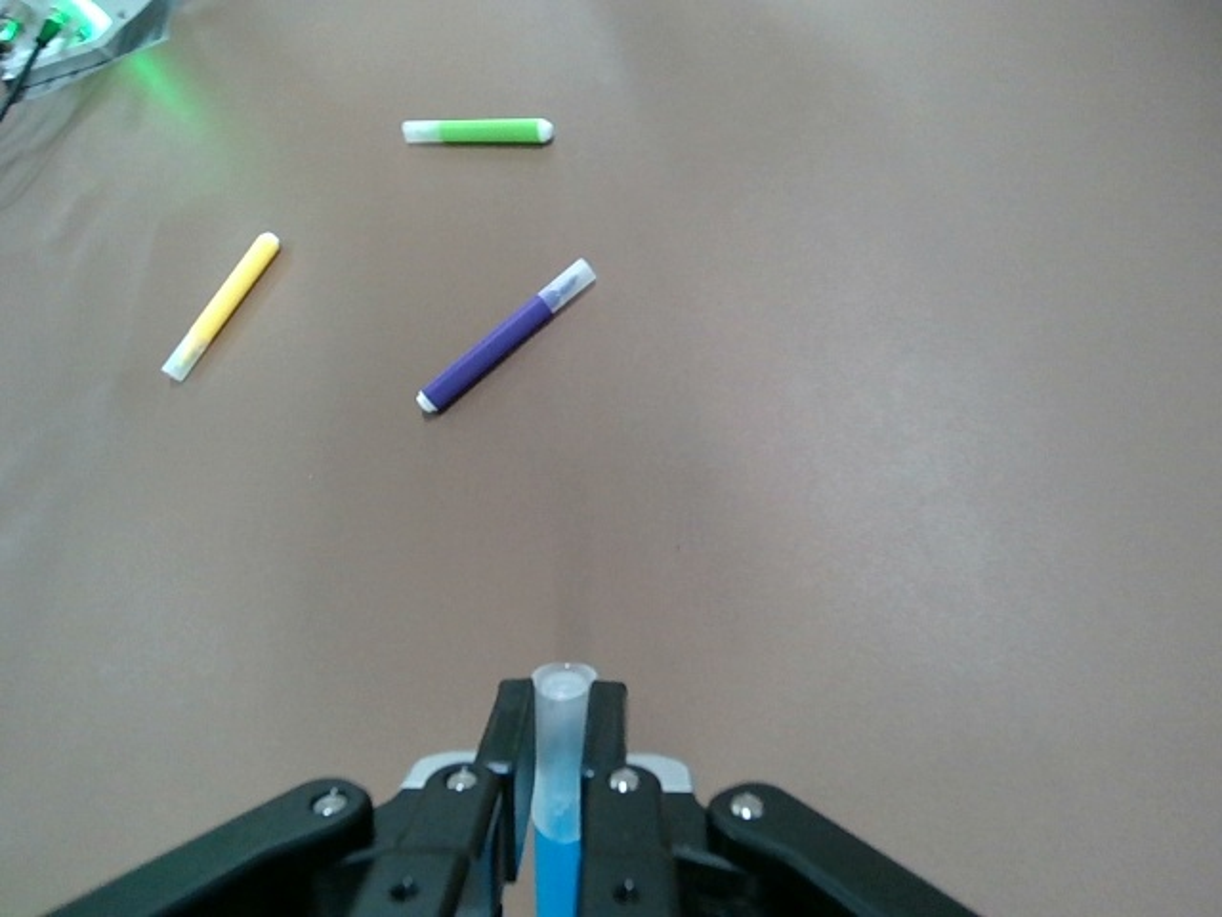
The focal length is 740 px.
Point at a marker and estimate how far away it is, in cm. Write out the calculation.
Position in the image: (558, 295)
Edges: (422, 409), (589, 266)
Span in pixels = sqrt((589 - 422)**2 + (409 - 266)**2) = 220 px
Physical span ~ 13.3 cm
Distance from the camera = focal length * physical span / span in pixels = 740 * 13.3 / 220 = 44.7 cm
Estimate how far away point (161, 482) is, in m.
0.496
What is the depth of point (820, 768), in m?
0.298
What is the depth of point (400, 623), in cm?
38.9
